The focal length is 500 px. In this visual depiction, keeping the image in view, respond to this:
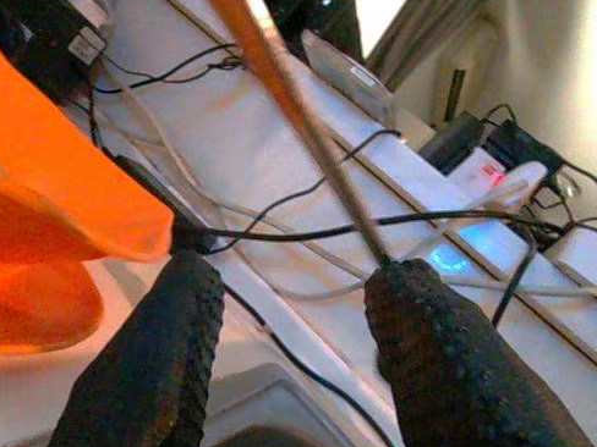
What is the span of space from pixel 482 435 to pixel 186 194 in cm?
52.3

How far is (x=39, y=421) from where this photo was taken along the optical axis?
0.17 m

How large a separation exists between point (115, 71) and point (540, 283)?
0.54 m

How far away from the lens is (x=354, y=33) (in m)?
0.65

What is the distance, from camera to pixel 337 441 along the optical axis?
0.41 metres

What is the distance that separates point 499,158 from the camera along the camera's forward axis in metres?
0.56

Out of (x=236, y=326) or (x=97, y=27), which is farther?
(x=97, y=27)

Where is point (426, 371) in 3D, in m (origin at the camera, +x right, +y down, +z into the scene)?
(0.020, 0.023, 0.077)

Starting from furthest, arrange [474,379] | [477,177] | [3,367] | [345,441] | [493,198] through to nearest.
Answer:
1. [477,177]
2. [493,198]
3. [345,441]
4. [3,367]
5. [474,379]

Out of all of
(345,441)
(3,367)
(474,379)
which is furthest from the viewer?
(345,441)

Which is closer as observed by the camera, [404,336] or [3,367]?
[404,336]

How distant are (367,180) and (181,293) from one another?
459mm

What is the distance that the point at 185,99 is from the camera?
59.5 cm

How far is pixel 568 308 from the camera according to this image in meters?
0.45

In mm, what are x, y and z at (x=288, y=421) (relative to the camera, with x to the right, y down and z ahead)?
(-8, 151, 369)

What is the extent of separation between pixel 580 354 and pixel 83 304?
0.44 meters

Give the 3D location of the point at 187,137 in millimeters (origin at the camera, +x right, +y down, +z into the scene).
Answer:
(-133, -103, 585)

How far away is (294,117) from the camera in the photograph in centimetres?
7.9

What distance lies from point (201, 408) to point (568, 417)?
50mm

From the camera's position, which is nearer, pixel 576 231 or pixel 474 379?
pixel 474 379

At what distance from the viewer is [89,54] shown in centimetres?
57.7

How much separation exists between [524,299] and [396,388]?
424 millimetres

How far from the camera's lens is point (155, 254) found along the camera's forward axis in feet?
0.68
